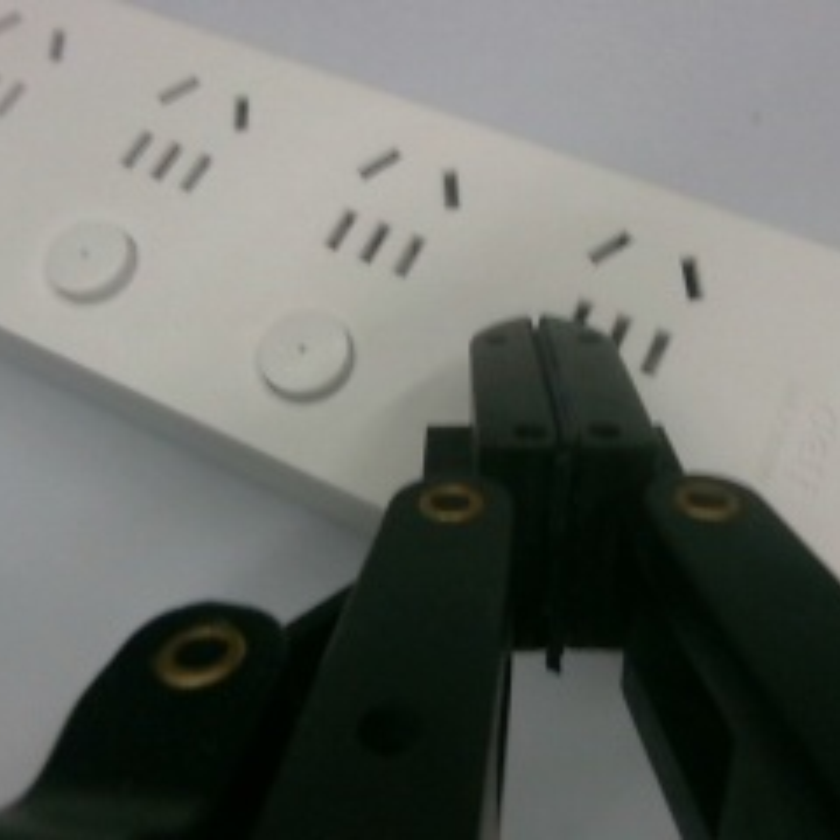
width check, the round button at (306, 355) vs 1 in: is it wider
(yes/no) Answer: no
